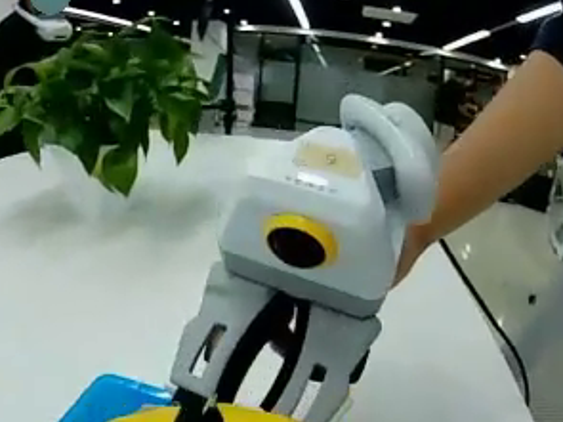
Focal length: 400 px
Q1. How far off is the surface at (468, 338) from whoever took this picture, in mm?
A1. Looks like 418 millimetres.

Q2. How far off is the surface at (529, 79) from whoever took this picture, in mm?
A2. Looks like 251 millimetres.

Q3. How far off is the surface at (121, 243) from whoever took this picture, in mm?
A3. Looks like 548 millimetres.

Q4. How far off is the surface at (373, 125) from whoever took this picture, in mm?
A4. Looks like 157 millimetres.

